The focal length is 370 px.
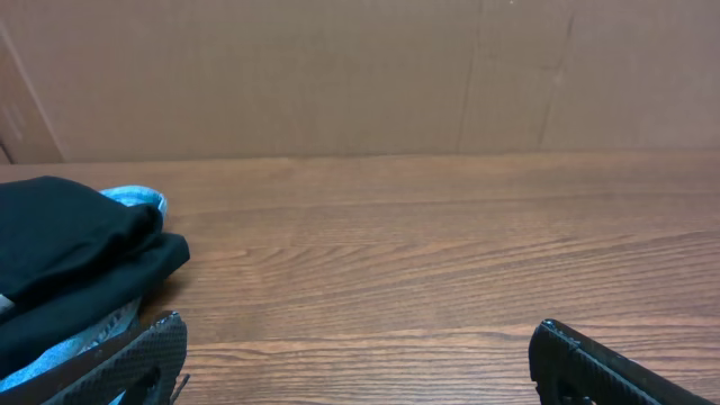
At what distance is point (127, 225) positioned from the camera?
27.0cm

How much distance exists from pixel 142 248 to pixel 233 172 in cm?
28.6

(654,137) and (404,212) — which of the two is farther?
(654,137)

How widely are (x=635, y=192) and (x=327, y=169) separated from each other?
44.7cm

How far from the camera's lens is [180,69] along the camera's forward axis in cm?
53.7

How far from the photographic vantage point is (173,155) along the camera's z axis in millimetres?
606

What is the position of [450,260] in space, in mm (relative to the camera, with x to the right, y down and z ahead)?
(93, 59, 383)

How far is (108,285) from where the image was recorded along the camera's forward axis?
259 mm

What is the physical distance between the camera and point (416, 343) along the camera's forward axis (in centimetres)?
29.3

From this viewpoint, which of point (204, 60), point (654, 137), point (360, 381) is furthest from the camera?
point (654, 137)

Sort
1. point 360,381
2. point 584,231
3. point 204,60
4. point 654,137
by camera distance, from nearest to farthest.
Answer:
point 360,381 → point 584,231 → point 204,60 → point 654,137

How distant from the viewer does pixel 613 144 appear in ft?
2.127

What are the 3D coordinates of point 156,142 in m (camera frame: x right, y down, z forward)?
(-0.333, -0.100, 0.592)

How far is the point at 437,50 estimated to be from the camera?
0.545 metres

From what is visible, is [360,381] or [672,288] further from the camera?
[672,288]

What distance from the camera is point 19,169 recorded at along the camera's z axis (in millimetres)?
571

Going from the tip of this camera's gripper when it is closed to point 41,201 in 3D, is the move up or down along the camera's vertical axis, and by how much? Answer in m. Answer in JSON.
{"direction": "up", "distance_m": 0.035}

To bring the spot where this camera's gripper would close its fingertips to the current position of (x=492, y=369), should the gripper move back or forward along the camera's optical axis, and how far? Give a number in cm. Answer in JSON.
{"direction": "forward", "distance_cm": 17.7}

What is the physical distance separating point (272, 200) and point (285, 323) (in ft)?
0.707

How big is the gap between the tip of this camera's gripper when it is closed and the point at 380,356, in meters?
0.206

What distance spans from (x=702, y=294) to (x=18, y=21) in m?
0.871

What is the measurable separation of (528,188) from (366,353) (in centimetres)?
36.3

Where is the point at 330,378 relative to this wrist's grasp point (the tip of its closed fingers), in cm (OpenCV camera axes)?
(-2.2, 9.4, 17.0)

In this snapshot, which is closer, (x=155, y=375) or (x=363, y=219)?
(x=155, y=375)

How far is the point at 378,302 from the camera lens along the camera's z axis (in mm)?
331

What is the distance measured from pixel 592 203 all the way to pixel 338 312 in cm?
38.3

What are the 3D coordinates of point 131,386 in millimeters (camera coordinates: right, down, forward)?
(-48, 38, 75)
